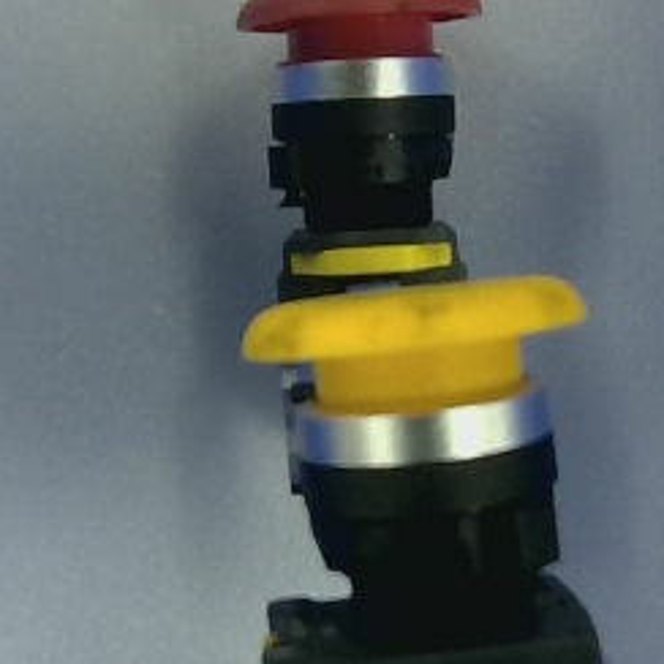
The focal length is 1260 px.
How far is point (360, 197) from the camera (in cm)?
19.8
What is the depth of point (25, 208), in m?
0.234
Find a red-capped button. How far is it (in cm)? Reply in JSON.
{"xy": [371, 14], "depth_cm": 19.3}
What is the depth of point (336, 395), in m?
0.146
